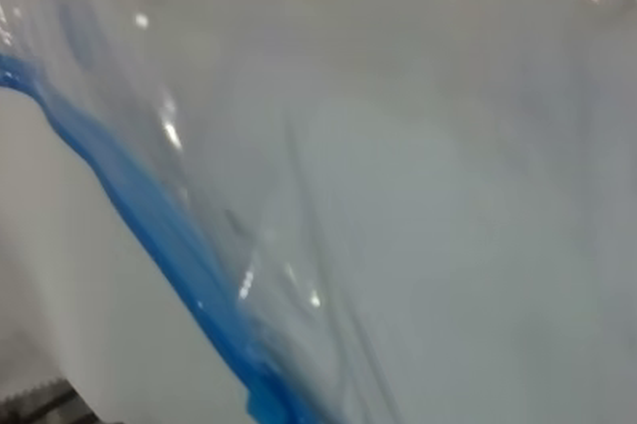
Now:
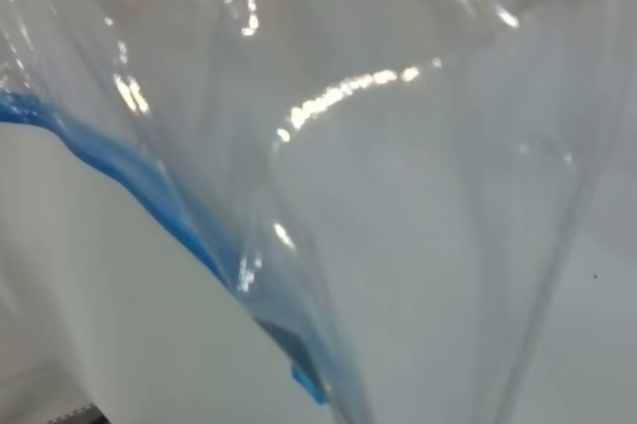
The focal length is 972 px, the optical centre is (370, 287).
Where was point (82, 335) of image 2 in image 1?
[60, 310]
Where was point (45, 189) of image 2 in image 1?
[27, 156]
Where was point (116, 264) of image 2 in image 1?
[101, 239]
